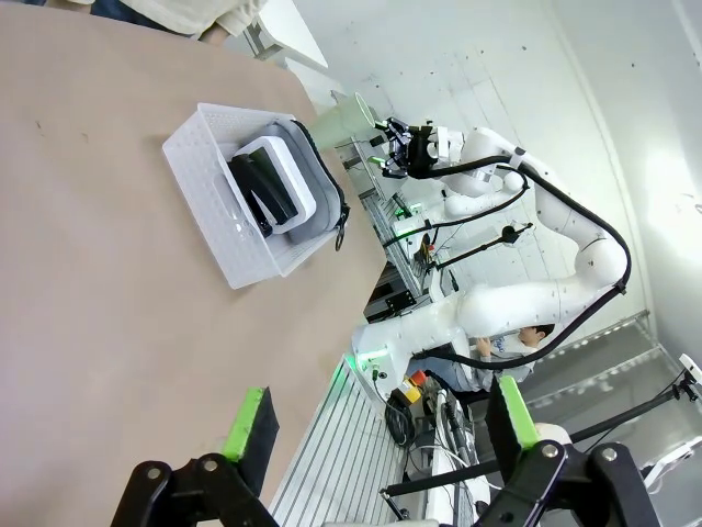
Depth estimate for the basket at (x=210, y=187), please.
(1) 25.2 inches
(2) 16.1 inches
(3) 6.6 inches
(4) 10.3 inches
2
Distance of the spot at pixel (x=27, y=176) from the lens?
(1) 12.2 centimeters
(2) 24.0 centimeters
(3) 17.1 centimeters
2
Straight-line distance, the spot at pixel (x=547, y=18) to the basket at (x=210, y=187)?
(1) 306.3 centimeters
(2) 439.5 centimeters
1
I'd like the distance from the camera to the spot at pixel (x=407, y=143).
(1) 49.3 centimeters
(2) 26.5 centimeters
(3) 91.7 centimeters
3
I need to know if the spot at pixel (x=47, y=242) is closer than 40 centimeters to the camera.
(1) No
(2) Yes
2
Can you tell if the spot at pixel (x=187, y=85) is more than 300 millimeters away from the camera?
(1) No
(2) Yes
2
